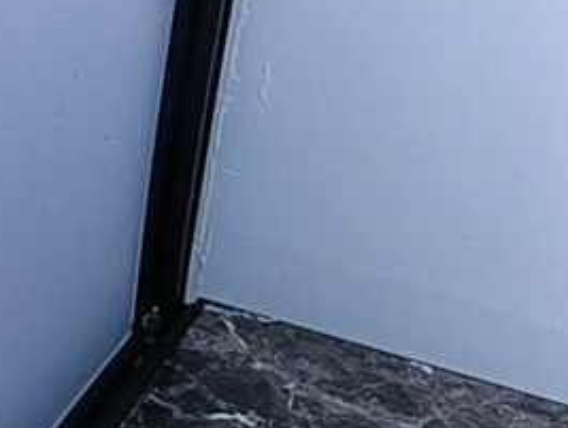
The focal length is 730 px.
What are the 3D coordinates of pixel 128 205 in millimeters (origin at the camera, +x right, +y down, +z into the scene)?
(-98, -6, 458)

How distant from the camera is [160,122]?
47.6 cm

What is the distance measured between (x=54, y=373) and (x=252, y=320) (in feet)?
0.488

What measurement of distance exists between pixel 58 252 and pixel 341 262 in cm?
21.2

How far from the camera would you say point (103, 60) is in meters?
0.363

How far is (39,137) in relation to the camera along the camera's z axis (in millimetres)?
315

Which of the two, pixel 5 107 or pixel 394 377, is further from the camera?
pixel 394 377

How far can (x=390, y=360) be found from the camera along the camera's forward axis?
47.1 centimetres

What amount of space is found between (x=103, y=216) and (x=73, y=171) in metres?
0.058

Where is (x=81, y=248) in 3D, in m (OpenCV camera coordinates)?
(-0.112, 0.018, 0.394)

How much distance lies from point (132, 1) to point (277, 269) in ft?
0.724

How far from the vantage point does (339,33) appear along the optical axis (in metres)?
0.461

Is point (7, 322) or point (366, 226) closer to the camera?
point (7, 322)

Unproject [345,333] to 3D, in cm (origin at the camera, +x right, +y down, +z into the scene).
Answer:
(4.5, 8.5, 52.1)

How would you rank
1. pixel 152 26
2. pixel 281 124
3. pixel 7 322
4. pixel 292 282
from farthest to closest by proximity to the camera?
pixel 292 282 > pixel 281 124 > pixel 152 26 > pixel 7 322

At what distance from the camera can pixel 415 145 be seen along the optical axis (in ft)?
1.545

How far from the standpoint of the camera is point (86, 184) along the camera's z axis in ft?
1.247

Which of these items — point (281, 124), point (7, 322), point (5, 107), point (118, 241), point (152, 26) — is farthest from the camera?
point (281, 124)

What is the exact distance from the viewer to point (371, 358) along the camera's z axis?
18.51 inches

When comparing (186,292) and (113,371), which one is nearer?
(113,371)

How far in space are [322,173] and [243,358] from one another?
136mm

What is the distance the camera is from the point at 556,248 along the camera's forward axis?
1.541ft

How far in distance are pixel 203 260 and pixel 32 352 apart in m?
0.193
